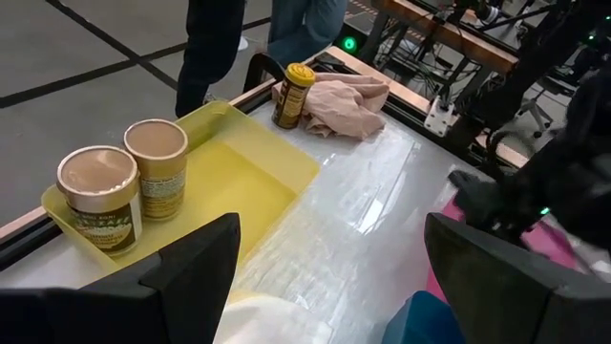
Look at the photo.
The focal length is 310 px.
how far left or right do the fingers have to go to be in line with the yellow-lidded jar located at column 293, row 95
Left: 3 cm.
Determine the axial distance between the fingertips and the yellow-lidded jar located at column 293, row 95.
Approximately 43 cm.
